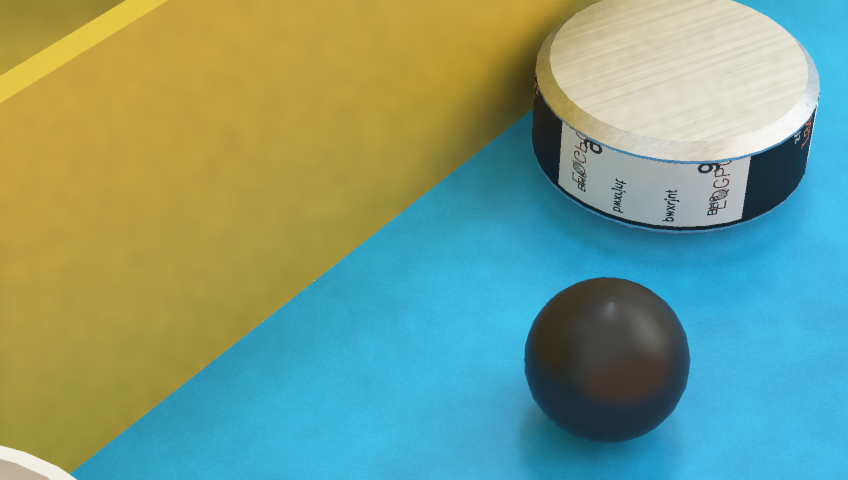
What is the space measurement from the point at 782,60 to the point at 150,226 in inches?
8.12

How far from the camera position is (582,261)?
0.55 metres

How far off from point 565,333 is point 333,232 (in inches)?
3.72

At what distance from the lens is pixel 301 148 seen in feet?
1.66

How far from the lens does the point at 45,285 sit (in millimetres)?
445

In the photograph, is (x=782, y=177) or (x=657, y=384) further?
(x=782, y=177)

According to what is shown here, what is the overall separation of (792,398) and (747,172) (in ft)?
0.23

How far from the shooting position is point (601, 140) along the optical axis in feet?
1.77

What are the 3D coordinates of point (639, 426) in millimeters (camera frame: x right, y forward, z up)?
(54, 475, -47)

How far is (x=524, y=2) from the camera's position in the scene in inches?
22.44

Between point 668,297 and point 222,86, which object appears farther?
point 668,297

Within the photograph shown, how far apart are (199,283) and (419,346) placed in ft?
0.22

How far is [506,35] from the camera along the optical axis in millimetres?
570

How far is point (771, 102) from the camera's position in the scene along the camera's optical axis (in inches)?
21.60

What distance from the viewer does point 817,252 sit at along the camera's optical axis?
21.73 inches

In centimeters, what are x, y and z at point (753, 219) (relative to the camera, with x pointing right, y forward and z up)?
(9.7, 55.6, 0.6)

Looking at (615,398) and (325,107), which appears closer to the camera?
(615,398)
